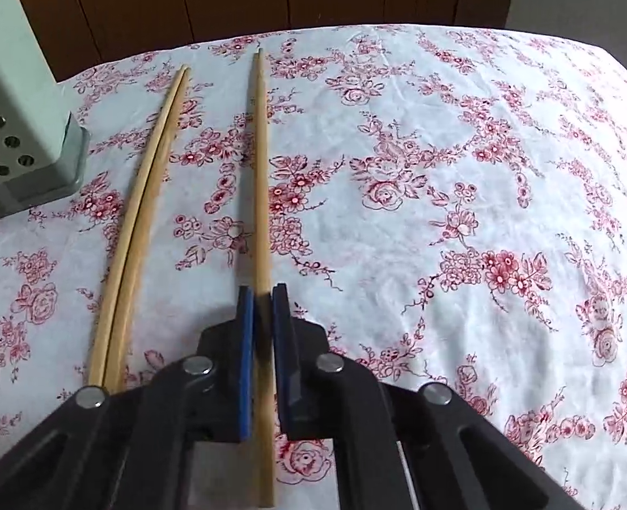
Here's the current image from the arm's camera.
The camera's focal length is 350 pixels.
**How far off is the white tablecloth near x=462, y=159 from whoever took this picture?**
~17.7 cm

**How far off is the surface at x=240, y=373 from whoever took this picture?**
~7.7 cm

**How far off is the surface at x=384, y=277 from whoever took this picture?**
~14.1 cm

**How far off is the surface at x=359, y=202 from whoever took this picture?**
~15.9 cm

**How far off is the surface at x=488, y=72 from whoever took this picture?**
~23.0 cm

